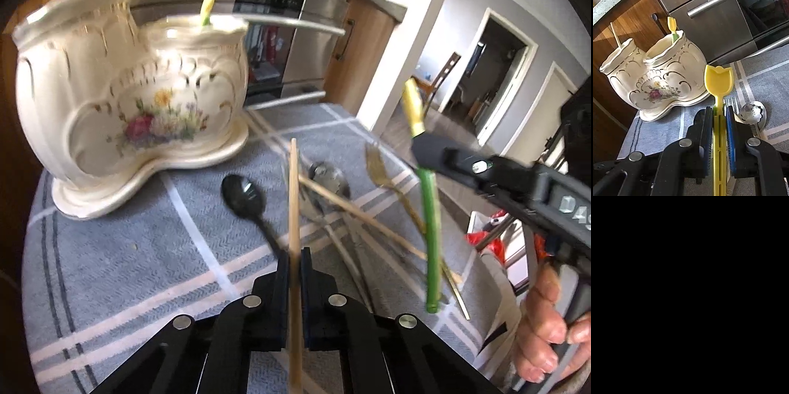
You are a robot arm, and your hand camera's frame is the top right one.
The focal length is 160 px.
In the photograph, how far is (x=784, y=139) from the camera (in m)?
0.164

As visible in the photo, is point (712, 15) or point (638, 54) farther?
point (712, 15)

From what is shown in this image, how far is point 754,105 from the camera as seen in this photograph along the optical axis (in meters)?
0.210

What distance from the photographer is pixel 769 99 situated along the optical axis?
0.211 metres

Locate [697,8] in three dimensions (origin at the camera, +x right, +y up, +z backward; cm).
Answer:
(1.1, 23.8, -38.2)

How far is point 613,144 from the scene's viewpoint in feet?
2.119

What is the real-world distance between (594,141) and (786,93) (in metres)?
0.675

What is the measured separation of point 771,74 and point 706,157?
0.704ft

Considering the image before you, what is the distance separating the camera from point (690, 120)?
0.279 m

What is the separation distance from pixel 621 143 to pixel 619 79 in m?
0.546

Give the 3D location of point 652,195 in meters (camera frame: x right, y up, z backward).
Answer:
(-0.016, -0.039, -0.054)

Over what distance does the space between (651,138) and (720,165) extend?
0.743 ft

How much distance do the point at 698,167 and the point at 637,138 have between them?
11.34 inches

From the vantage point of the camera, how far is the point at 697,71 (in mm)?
246

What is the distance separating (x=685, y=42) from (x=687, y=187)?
20.9cm

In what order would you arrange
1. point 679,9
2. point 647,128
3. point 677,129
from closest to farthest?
point 677,129, point 647,128, point 679,9

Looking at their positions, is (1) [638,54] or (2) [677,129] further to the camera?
(2) [677,129]

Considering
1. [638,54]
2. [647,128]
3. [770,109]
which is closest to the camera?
[770,109]

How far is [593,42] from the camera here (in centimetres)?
46.5

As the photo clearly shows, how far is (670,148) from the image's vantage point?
8.2 centimetres

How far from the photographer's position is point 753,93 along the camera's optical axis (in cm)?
23.6

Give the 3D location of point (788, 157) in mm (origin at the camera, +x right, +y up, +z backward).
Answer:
(49, -34, -70)

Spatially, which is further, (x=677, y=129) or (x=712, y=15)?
(x=712, y=15)
